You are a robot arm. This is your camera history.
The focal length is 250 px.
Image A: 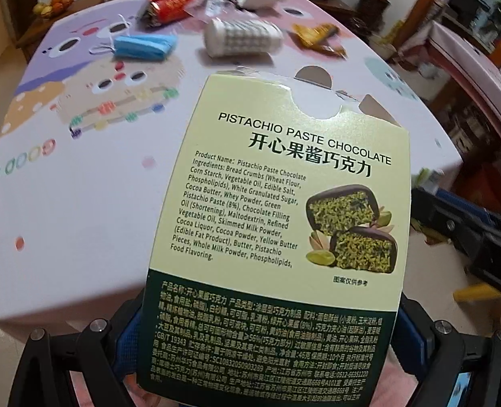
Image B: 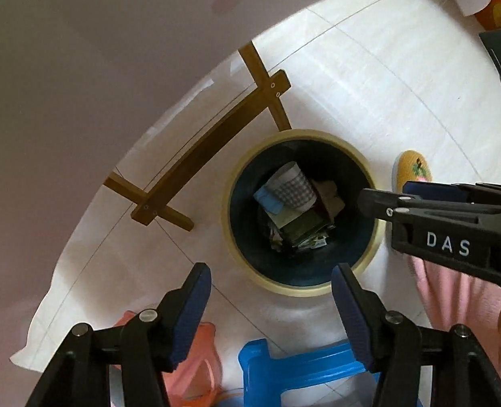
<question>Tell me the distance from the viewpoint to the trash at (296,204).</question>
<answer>45.3 centimetres</answer>
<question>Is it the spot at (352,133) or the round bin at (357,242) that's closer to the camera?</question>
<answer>The round bin at (357,242)</answer>
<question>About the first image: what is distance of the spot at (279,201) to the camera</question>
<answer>7.7 centimetres</answer>
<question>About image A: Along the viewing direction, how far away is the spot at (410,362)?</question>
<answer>5.8 centimetres</answer>
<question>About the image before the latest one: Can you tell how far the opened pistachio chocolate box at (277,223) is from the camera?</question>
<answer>7.5 centimetres</answer>
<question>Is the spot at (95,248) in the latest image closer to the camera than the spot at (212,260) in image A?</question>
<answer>No</answer>
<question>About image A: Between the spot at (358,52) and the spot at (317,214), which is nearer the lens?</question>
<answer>The spot at (317,214)</answer>
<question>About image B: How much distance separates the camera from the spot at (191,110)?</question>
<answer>62.2 centimetres</answer>
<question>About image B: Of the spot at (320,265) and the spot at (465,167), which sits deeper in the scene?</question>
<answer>The spot at (465,167)</answer>
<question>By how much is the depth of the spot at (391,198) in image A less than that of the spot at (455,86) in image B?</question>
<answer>45.5 centimetres</answer>
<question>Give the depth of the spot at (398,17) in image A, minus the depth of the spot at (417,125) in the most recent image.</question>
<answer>82.9 centimetres</answer>
